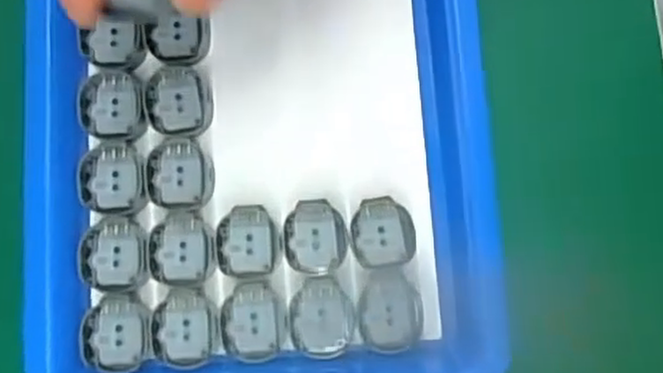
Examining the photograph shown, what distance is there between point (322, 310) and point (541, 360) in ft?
0.373

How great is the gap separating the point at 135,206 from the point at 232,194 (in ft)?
0.124

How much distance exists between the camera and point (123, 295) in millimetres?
275

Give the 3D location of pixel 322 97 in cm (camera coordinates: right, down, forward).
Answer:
(-0.4, -3.9, 30.0)

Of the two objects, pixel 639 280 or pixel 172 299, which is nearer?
pixel 172 299

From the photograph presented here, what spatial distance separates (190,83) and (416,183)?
0.103 meters

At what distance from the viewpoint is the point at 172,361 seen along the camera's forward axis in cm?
27.2

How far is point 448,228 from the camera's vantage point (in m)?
0.295

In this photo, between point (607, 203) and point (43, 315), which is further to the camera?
point (607, 203)

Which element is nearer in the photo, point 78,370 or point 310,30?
point 78,370

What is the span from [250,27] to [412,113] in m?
0.078

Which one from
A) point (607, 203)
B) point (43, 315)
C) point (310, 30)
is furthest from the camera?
point (607, 203)

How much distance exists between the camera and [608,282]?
33.0 centimetres

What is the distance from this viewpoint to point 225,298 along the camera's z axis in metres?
0.273

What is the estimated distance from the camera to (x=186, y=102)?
283 mm

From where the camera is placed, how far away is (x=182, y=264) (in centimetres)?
27.7

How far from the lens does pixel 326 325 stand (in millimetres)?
273

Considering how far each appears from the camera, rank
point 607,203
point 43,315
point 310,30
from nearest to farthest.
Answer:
point 43,315, point 310,30, point 607,203

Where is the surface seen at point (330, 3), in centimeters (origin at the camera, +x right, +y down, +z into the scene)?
(-0.1, -7.9, 29.8)

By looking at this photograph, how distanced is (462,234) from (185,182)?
0.115 m

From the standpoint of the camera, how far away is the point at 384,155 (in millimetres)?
299

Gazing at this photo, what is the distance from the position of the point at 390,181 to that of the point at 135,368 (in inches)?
4.87

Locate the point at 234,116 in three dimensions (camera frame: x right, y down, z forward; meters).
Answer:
(-0.041, -0.029, 0.291)
